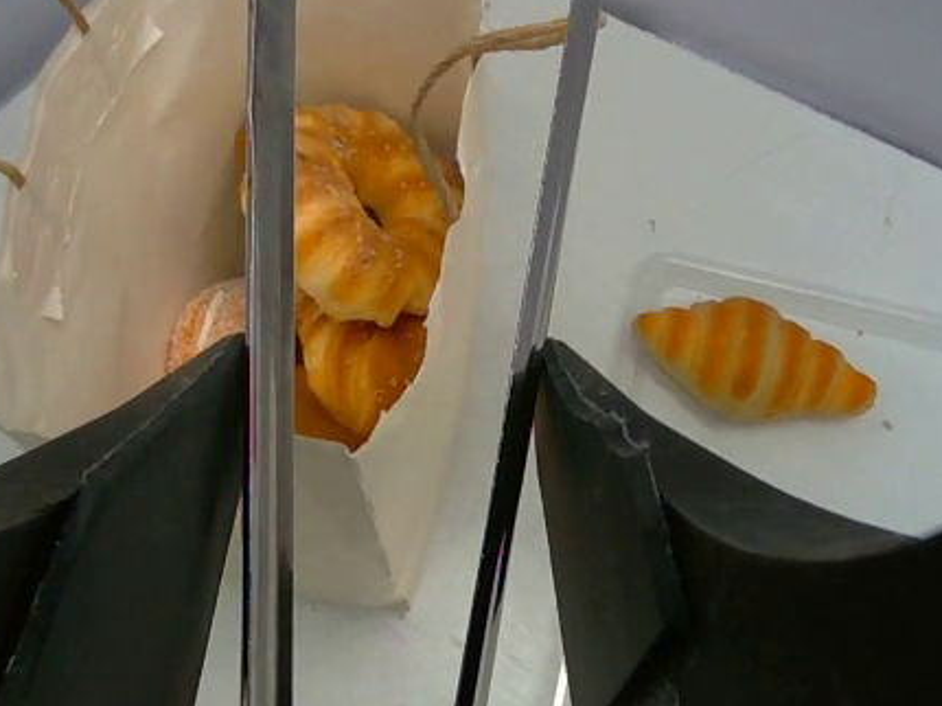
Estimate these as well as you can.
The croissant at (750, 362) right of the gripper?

yes

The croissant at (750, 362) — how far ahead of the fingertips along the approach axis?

Something like 8.1 inches.

